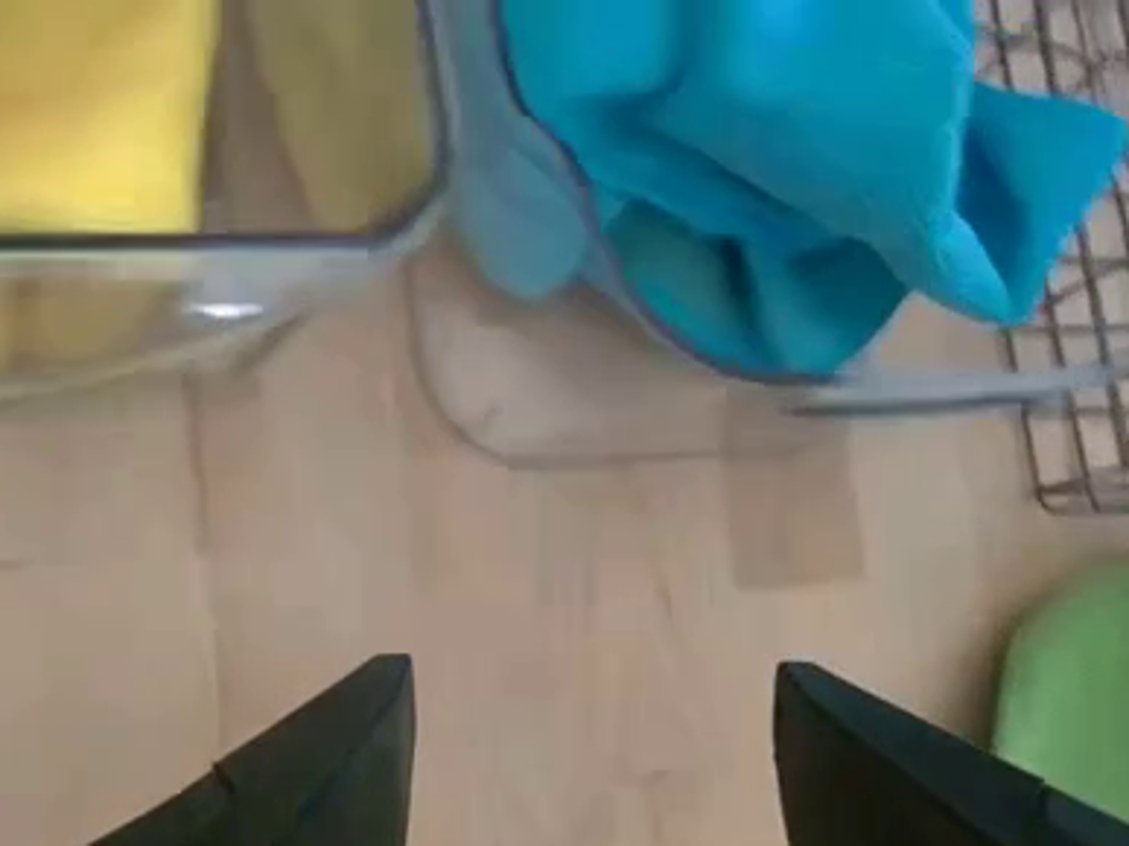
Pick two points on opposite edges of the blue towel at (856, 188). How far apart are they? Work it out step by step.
True size ≈ 11.0 cm
Edge pixels: (593, 188), (1107, 188)
Size in the image = 1107 − 593 = 514 px
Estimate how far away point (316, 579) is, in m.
0.22
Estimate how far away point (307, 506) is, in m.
0.22
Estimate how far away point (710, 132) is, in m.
0.19
